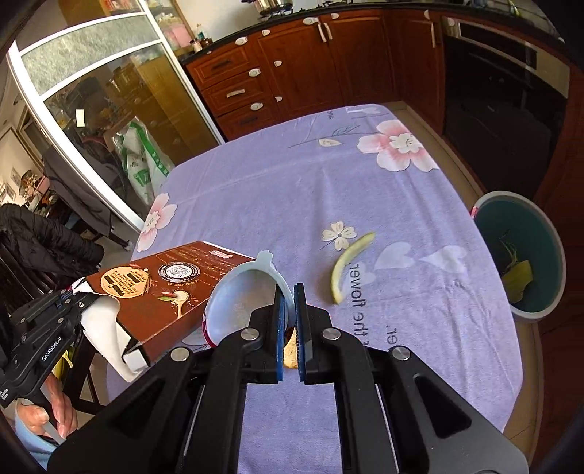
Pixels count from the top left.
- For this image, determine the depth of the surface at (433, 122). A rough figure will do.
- roughly 88 cm
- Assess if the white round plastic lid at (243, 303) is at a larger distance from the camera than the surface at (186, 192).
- no
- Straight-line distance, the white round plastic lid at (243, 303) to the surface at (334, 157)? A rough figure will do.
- roughly 30 cm
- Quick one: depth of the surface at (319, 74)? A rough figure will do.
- roughly 108 cm
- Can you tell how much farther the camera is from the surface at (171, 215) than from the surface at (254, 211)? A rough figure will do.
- roughly 8 cm
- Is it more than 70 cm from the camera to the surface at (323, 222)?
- no
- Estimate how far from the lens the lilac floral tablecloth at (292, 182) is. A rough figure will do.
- roughly 35 cm
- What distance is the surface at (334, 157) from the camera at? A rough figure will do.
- roughly 35 cm
